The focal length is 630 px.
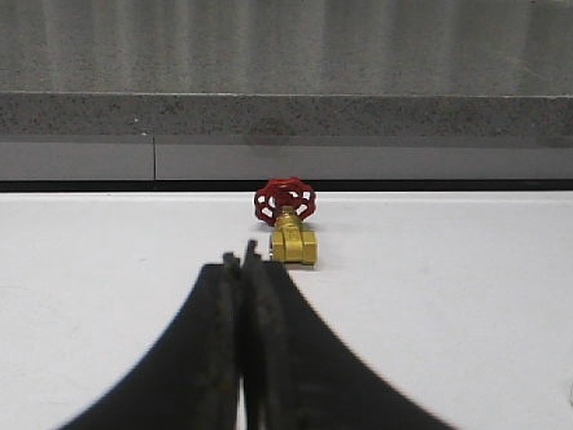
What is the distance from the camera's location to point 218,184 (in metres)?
0.613

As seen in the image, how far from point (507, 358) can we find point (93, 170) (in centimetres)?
38.4

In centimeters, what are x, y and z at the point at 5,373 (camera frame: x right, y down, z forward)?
(-16.8, 9.5, 38.0)

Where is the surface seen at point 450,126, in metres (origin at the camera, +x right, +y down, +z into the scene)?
(0.149, -0.081, 0.589)

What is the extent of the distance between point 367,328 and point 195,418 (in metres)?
0.377

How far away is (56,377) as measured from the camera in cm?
38.1

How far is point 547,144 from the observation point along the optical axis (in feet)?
2.056

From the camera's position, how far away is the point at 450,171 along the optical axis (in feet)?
2.068

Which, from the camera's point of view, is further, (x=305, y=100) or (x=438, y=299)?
(x=305, y=100)

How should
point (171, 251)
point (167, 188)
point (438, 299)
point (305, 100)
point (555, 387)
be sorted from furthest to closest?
1. point (167, 188)
2. point (305, 100)
3. point (171, 251)
4. point (438, 299)
5. point (555, 387)

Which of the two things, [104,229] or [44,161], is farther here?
[44,161]

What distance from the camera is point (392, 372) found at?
404 millimetres

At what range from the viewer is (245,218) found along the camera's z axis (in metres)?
0.560

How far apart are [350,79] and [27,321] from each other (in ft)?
1.200

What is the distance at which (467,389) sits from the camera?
396 millimetres

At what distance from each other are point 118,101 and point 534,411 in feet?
1.286

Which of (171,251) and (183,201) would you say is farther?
(183,201)

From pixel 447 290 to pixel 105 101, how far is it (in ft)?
1.062

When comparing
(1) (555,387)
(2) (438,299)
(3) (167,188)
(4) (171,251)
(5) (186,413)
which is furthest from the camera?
(3) (167,188)

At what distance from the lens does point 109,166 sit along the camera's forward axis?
0.590 metres

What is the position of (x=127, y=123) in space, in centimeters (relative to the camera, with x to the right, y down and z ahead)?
(-14.3, -8.2, 56.1)

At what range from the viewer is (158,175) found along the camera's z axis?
60.2 cm

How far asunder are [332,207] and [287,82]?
5.00 inches
